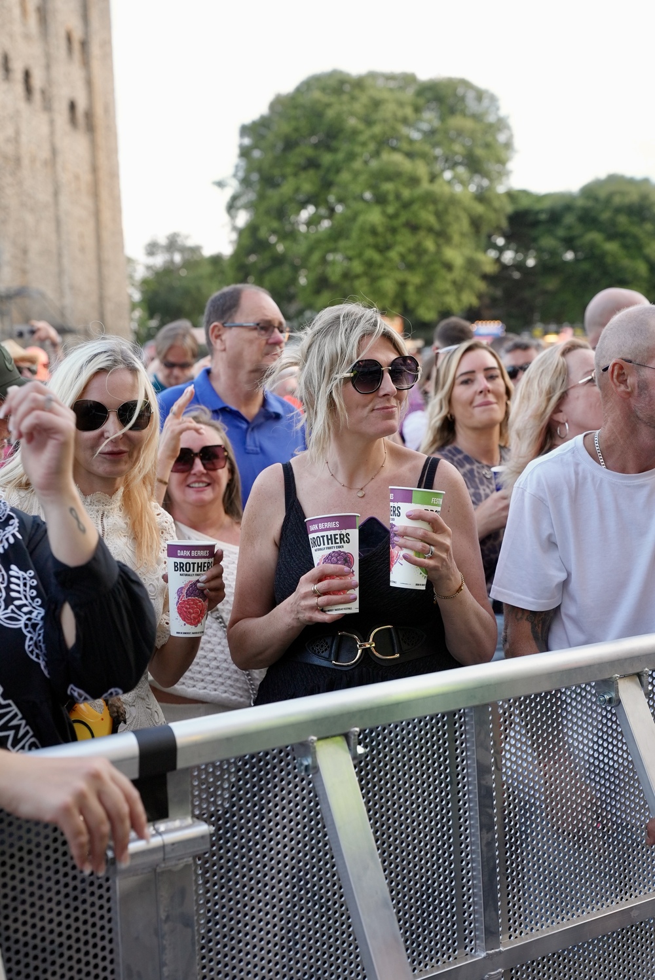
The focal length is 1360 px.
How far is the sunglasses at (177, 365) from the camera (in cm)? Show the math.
Edge pixels: (162, 364), (192, 366)
True size ≈ 13.3 cm
Size in pixels = sqrt((192 - 162)^2 + (366 - 364)^2) = 30 px
Distance = focal length * true size / size in pixels = 1360 * 13.3 / 30 = 602.9 cm
